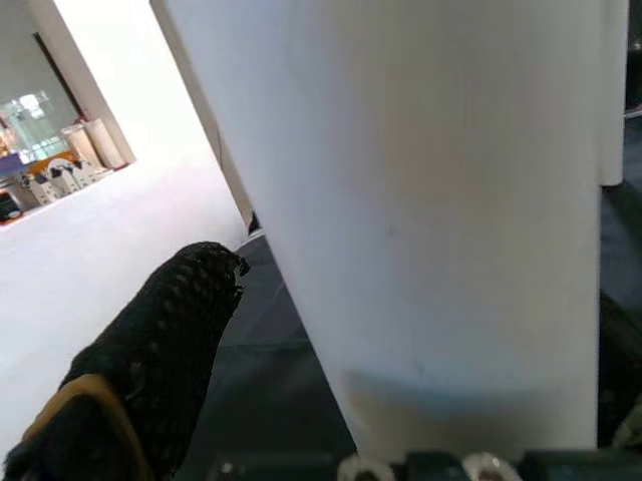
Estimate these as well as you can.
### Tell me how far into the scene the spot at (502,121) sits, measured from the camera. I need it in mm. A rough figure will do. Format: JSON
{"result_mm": 52}

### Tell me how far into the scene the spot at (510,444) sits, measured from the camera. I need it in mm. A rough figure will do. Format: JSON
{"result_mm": 66}

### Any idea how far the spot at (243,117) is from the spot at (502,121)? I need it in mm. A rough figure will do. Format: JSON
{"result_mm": 36}

